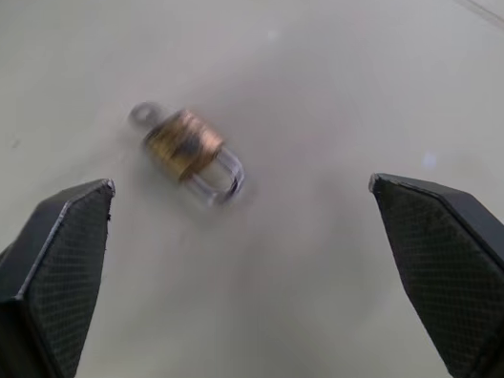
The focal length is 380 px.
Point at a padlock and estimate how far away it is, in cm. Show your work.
Position in the image: (180, 140)
Opposite edges: (166, 170), (209, 126)
Size in pixels = sqrt((209 - 166)^2 + (170 - 126)^2) = 62 px
True size ≈ 2.5 cm
Distance from the camera = focal length * true size / size in pixels = 380 * 2.5 / 62 = 15.3 cm
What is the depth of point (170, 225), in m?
0.135
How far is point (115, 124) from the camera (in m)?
0.157
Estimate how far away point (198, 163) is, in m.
0.145
